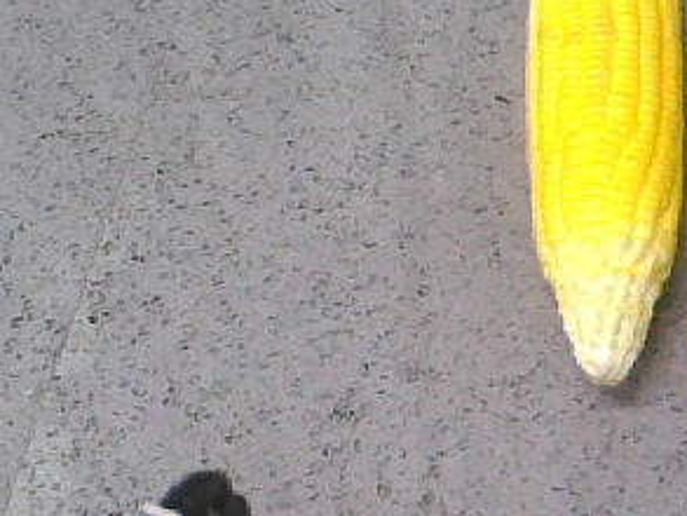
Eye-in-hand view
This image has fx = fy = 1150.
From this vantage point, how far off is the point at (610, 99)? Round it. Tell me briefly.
From where the picture was taken, the point at (610, 99) is about 13 inches away.
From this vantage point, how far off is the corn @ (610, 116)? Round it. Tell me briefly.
From where the picture was taken, the corn @ (610, 116) is about 13 inches away.
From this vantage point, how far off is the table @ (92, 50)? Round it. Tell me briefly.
From where the picture was taken, the table @ (92, 50) is about 17 inches away.
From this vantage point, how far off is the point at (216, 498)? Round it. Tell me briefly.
From where the picture was taken, the point at (216, 498) is about 4 inches away.
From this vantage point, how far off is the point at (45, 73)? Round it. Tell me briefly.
From where the picture was taken, the point at (45, 73) is about 17 inches away.
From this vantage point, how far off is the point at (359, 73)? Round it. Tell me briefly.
From where the picture was taken, the point at (359, 73) is about 16 inches away.
